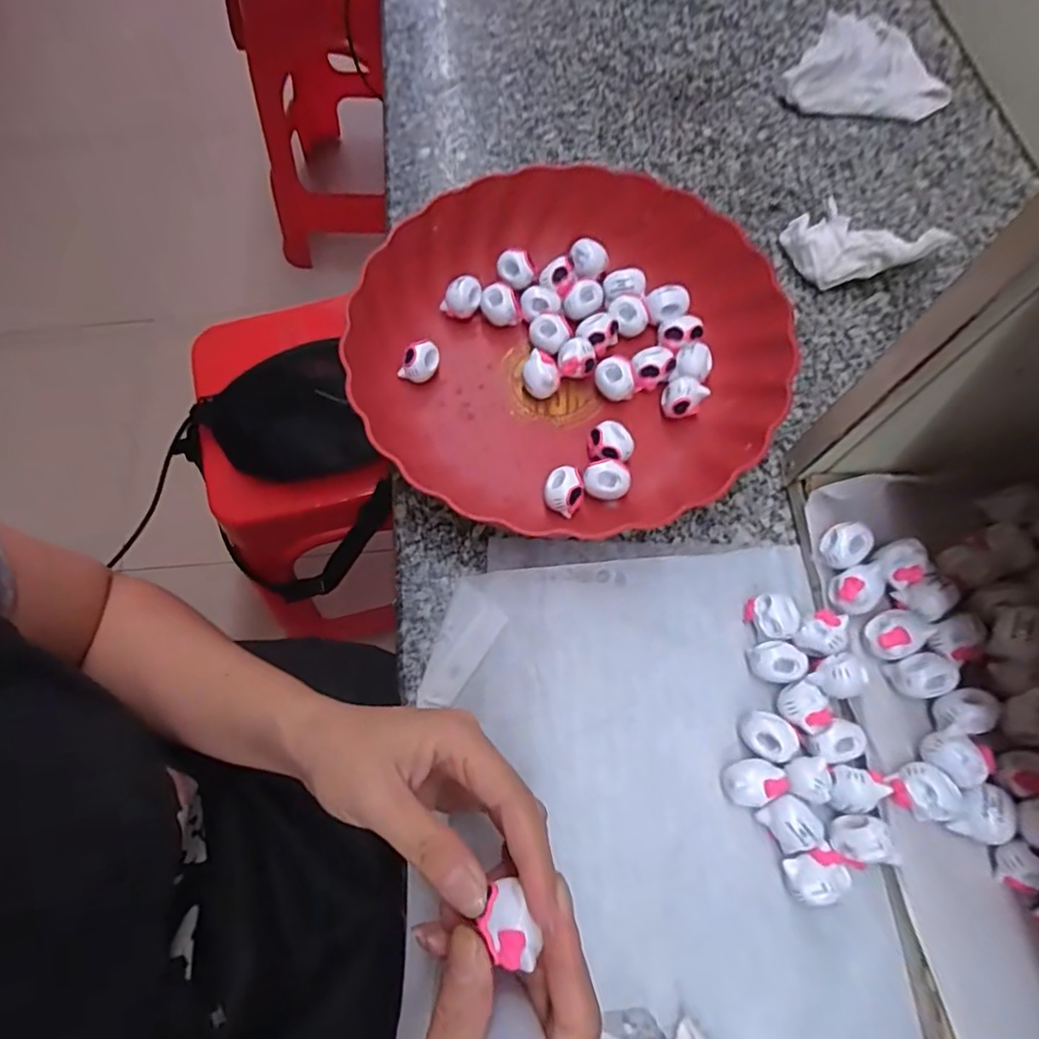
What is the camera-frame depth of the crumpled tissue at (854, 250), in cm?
37.1
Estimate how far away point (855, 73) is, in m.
0.426
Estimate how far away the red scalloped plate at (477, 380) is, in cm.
35.4
